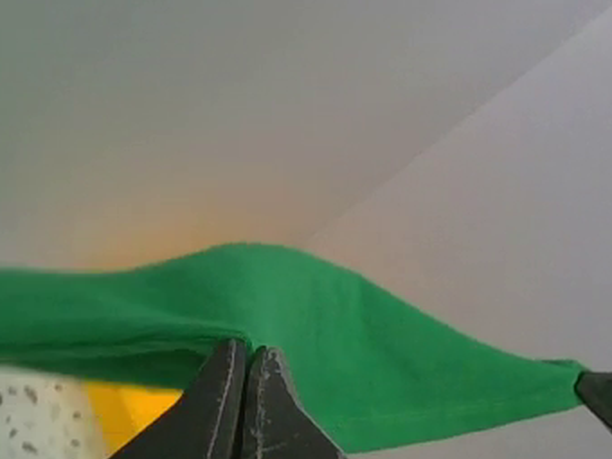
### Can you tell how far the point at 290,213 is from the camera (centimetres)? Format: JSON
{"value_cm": 96.1}

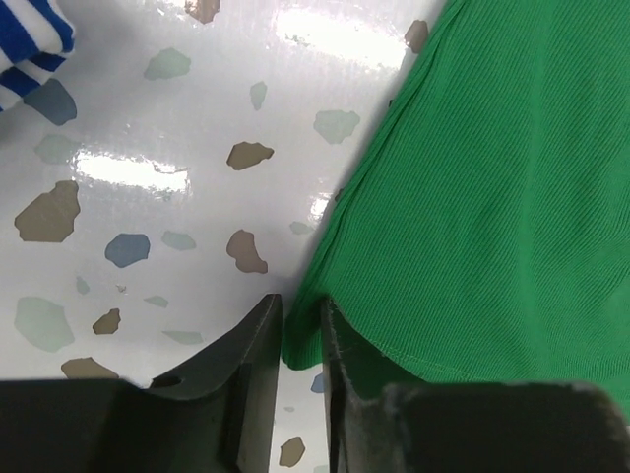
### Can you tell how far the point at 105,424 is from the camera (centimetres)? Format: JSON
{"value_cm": 3.2}

